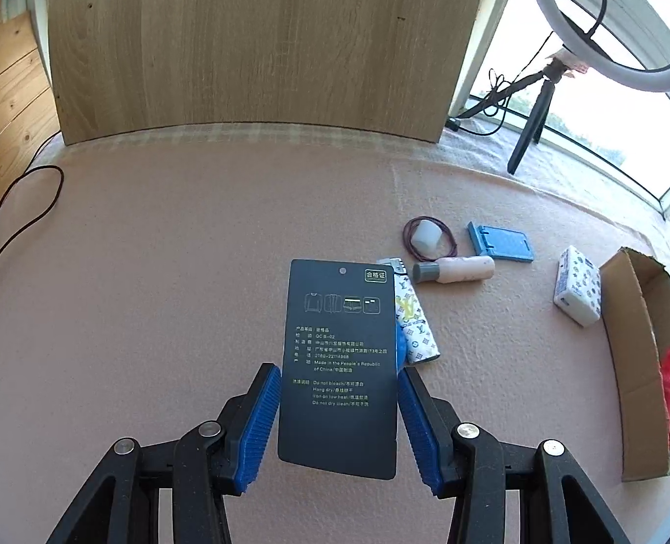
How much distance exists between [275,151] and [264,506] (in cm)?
31.2

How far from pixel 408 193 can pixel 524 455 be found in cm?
26.1

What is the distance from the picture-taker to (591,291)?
0.220 m

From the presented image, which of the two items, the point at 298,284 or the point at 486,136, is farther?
the point at 486,136

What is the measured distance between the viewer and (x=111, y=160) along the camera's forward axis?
0.902 feet

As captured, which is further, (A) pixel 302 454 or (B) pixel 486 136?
(B) pixel 486 136

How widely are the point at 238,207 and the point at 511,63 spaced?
1.528ft

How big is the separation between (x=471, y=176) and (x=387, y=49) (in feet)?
0.587

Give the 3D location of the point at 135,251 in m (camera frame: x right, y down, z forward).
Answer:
(-0.167, -0.019, 0.213)

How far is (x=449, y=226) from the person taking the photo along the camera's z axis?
0.883 ft

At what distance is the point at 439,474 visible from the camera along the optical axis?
2.29 inches

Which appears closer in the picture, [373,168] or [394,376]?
[394,376]

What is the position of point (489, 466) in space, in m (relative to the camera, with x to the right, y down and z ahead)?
(0.037, 0.046, 0.054)

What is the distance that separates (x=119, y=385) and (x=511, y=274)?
337mm

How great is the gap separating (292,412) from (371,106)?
1.091 feet

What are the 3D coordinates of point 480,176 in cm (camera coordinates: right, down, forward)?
(17.6, -11.9, 32.4)

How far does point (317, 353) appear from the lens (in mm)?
120

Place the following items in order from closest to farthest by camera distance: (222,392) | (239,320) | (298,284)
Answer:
(298,284), (222,392), (239,320)

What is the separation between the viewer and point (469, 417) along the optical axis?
6.93 inches

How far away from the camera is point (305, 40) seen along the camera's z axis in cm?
25.6

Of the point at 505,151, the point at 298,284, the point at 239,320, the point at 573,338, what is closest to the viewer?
the point at 298,284

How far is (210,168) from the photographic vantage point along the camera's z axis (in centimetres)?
27.5

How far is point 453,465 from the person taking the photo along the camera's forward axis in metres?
0.061
